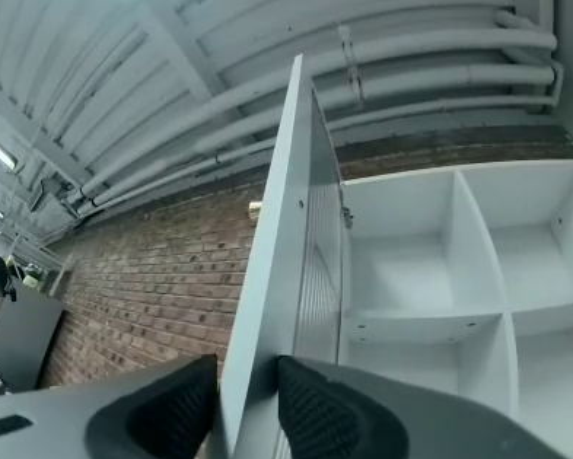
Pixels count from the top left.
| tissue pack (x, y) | not in this picture |
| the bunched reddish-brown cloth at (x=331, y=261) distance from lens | not in frame |
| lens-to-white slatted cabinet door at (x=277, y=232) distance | 13 centimeters |
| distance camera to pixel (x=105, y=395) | 5 centimeters |
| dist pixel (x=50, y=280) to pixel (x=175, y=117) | 203 centimeters |
